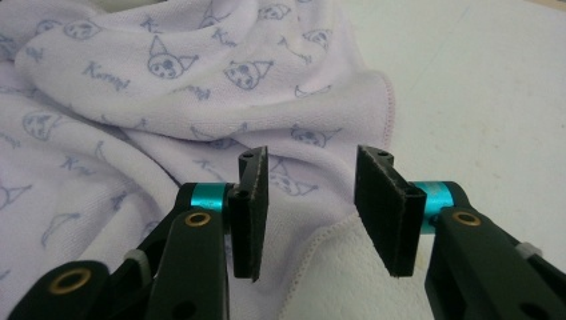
pixel (314,158) z-depth - 16.1 cm
pixel (525,38) z-depth - 25.2 cm
pixel (549,208) z-depth - 15.8 cm
pixel (148,182) z-depth - 13.3 cm
pixel (254,284) z-depth - 13.3 cm
